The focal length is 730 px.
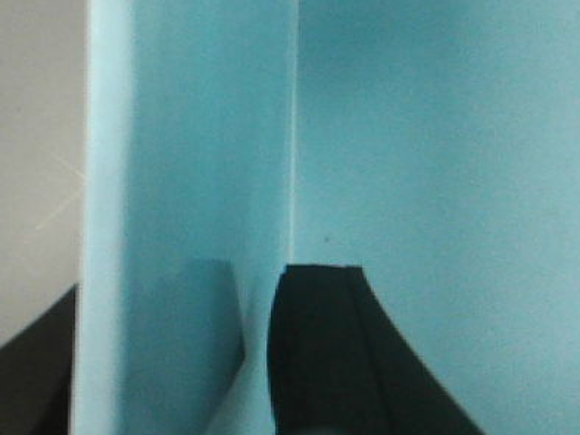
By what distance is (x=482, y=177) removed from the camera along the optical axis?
0.20 metres

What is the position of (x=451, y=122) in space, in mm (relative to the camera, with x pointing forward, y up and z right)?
(200, 26, 43)

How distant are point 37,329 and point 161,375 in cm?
1.7

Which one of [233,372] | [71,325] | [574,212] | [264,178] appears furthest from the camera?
[574,212]

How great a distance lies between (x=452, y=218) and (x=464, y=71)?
0.130 feet

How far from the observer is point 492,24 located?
197 millimetres

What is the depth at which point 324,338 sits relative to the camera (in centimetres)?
9.5

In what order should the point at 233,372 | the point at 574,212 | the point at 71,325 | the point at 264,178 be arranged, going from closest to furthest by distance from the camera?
the point at 71,325, the point at 233,372, the point at 264,178, the point at 574,212

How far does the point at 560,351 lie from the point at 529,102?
0.07 metres

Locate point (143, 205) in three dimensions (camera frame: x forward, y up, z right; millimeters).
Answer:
(80, 1, -16)

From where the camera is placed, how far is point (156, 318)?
0.269ft

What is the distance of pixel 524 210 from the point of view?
0.20 m

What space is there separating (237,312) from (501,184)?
0.342ft

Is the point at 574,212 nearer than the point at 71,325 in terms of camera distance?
No

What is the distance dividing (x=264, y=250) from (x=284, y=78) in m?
0.06

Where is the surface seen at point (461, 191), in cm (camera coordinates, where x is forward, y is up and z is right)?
(20.1, 0.7, 4.6)

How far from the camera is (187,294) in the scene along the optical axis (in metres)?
0.09

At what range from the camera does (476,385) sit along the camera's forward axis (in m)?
0.20

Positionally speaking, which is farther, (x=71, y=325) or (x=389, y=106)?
(x=389, y=106)

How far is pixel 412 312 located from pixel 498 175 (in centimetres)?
4.3

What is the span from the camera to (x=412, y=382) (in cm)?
8.8

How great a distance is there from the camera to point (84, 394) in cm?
7.3

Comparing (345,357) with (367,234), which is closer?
(345,357)
